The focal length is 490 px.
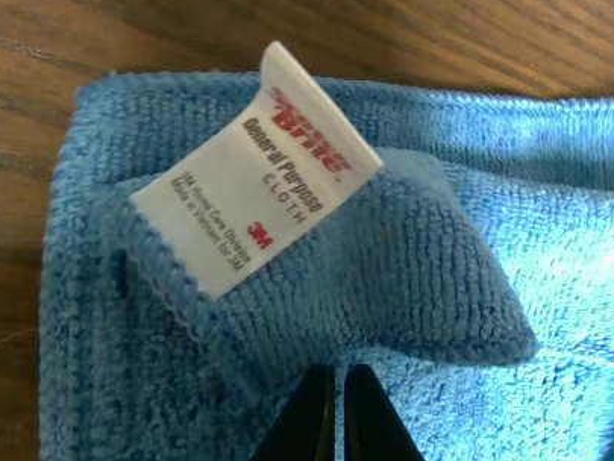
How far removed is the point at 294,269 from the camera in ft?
0.306

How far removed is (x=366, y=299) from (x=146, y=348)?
42 mm

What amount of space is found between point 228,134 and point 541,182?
0.091 meters

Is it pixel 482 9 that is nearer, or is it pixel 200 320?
pixel 200 320

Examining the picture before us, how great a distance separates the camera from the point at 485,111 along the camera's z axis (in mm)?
127

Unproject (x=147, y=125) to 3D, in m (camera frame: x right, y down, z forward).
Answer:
(-0.029, -0.020, 0.092)

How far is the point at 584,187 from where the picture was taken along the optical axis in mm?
141

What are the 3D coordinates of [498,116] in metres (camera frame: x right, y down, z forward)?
(0.052, -0.031, 0.129)

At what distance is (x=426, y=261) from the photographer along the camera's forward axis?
95 mm

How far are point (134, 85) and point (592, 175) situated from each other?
0.128 metres

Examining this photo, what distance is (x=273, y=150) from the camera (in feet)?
0.302

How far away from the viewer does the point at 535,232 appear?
0.124 m

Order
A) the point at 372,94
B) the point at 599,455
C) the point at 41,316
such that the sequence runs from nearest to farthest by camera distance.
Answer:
the point at 41,316 < the point at 372,94 < the point at 599,455

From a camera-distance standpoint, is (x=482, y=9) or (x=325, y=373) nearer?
(x=325, y=373)

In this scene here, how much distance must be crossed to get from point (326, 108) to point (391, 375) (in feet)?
0.194

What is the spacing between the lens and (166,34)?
0.095 m

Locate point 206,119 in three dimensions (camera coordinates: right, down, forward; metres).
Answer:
(-0.019, -0.021, 0.095)

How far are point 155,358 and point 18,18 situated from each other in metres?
0.064

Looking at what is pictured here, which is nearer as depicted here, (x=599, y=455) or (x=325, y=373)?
(x=325, y=373)

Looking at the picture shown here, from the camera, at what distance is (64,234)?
8.8 cm

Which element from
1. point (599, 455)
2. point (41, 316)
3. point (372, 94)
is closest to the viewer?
point (41, 316)

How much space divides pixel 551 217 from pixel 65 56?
0.116 metres

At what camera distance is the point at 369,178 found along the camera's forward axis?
95mm
